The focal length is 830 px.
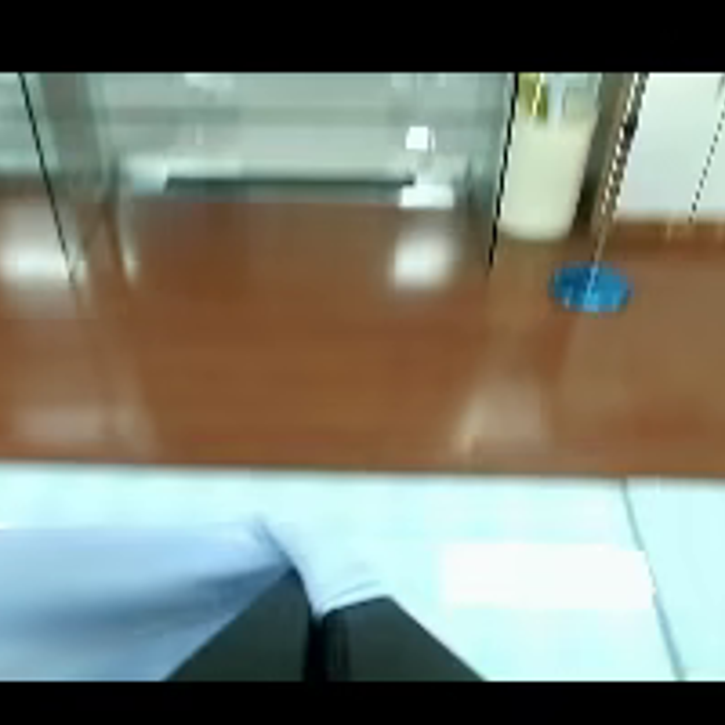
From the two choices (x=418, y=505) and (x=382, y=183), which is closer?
(x=418, y=505)

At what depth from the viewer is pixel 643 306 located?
1082mm

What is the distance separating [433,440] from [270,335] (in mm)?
263

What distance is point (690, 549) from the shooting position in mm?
766

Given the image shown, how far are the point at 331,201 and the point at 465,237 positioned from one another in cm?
22.1

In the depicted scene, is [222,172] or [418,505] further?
[222,172]

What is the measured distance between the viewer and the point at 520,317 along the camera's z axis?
1.06 metres

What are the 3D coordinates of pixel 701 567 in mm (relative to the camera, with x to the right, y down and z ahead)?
(300, 182, 747)

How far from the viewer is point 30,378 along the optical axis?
94.5cm

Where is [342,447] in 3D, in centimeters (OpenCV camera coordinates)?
(-2.1, 8.9, 86.7)

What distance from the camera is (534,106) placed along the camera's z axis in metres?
1.08

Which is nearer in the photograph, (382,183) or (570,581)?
(570,581)

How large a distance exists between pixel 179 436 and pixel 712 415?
0.57m

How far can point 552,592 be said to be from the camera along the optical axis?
28.55 inches

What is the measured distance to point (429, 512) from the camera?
79.8 centimetres

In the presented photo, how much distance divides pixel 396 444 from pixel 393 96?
580mm

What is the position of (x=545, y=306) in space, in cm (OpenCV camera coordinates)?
(23.1, -7.0, 107.7)

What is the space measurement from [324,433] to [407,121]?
0.57 meters

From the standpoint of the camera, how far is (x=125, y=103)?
4.113ft

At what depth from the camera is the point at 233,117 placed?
125.9cm

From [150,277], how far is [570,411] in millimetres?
577
